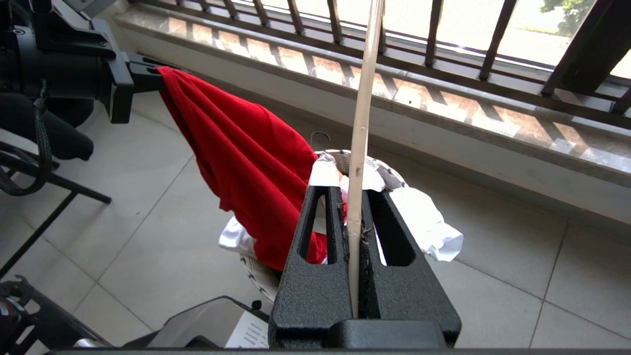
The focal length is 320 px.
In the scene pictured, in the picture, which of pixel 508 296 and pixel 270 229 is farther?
pixel 508 296

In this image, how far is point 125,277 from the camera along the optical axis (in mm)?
1051

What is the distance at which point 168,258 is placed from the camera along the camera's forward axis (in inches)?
41.17

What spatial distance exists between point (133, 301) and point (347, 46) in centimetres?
100.5

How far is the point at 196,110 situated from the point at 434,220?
40.4cm

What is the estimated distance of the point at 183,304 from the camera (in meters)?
0.97

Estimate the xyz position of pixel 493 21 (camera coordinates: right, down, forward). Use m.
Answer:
(0.357, -0.318, 0.647)

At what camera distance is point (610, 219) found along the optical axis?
2.422 feet

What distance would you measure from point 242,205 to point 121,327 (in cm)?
83.6

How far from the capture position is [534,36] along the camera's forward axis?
64.0 centimetres

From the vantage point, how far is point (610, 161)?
584 mm

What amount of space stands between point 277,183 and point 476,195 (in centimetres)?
65.4

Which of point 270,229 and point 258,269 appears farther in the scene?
point 258,269

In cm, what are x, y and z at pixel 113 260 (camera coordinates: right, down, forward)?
(-70.3, 28.3, 108.9)

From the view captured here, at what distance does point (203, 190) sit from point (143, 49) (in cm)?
75.5

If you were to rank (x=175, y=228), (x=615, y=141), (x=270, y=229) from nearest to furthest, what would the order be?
(x=270, y=229) < (x=615, y=141) < (x=175, y=228)

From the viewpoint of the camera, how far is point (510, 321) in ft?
2.42

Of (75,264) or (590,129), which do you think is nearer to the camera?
(590,129)

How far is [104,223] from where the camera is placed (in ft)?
3.83

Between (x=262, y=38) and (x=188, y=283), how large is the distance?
79.0cm

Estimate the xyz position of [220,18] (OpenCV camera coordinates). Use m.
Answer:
(-0.315, -0.515, 1.033)

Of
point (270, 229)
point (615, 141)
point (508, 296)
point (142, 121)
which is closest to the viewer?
point (270, 229)

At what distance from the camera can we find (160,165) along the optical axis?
1.22 metres
